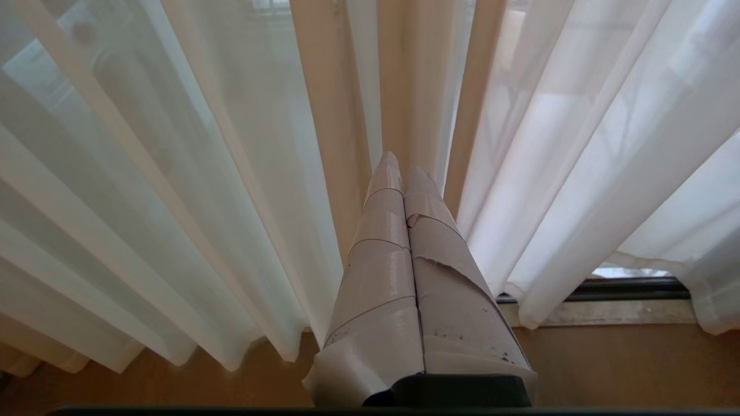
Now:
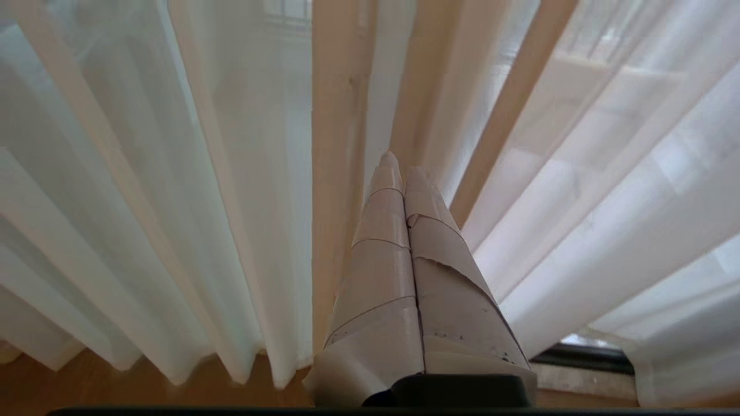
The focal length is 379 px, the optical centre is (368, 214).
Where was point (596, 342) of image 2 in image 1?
[644, 271]
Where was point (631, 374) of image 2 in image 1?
[687, 298]
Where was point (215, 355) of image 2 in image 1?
[264, 337]
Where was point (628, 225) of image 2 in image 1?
[651, 119]
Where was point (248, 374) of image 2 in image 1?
[297, 352]
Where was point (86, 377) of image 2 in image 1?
[149, 376]
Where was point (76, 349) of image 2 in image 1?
[136, 350]
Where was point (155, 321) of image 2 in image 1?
[200, 310]
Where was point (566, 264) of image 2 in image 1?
[594, 181]
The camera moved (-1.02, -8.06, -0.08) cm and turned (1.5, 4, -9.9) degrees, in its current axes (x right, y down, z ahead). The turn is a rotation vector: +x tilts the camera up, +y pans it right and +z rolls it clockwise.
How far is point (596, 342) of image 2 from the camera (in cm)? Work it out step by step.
In image 1: (644, 271)
Lens distortion: small
Corrected for the turn = (644, 271) rotated by (-1.5, -4, 9.9) degrees = (593, 321)
Shift in y = 321 - 342 = -21 px
Pixels from centre = 321 - 214 = 107 px
Depth = (focal length * move down - pixels from centre * move ahead) / shift = (379 * (-8.06) - 107 * (-0.08)) / (-21) = (-3054.74 - (-8.56)) / (-21) = -3046.18 / (-21) = 145.1 cm
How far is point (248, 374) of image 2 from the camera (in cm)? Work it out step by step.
In image 1: (297, 352)
Lens distortion: small
Corrected for the turn = (297, 352) rotated by (-1.5, -4, 9.9) degrees = (244, 349)
Shift in y = 349 - 374 = -25 px
Pixels from centre = 349 - 214 = 135 px
Depth = (focal length * move down - pixels from centre * move ahead) / shift = (379 * (-8.06) - 135 * (-0.08)) / (-25) = (-3054.74 - (-10.8)) / (-25) = -3043.94 / (-25) = 121.8 cm
